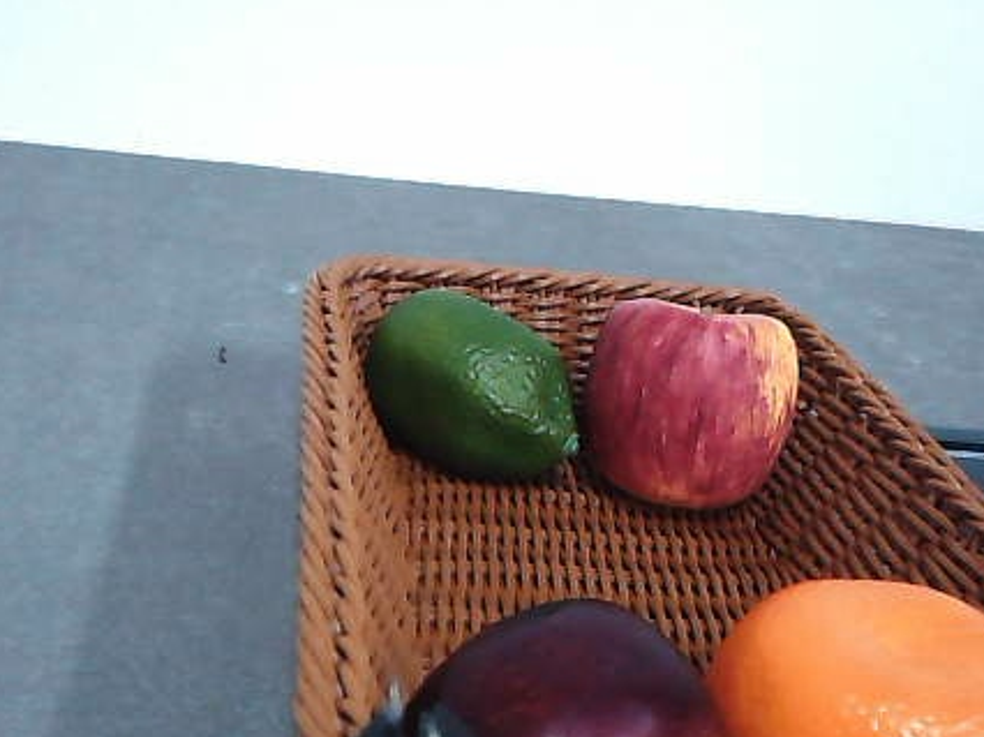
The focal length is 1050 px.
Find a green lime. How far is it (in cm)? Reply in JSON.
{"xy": [472, 382], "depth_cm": 34.8}
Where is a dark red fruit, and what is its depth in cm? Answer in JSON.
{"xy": [580, 735], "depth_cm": 19.9}
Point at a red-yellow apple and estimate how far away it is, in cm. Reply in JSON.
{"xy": [694, 398], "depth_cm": 33.5}
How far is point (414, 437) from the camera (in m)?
0.37
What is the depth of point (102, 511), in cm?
35.3
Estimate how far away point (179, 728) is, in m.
0.28
